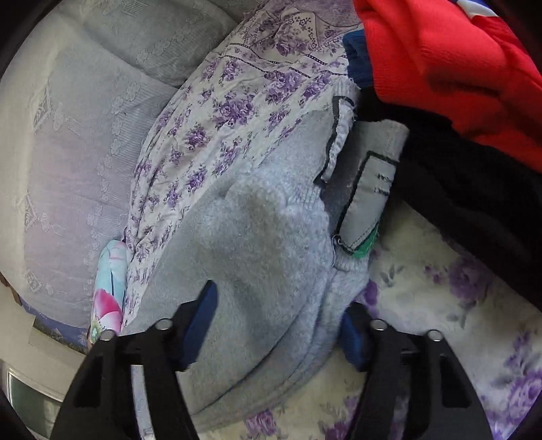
Okay, pixel 216,243 versus the label @ 368,200: which one's closer to the camera? The label @ 368,200.
Estimate the real-world distance between pixel 345,121 and the label @ 368,200. 3.5cm.
Check whether the distance from the camera to pixel 113,196 exceeds 100cm. No.
Camera distance of pixel 336,247? 8.7cm.
Pixel 351,389 — depth? 7.2cm.
Say the depth of pixel 413,233. 8.5cm.
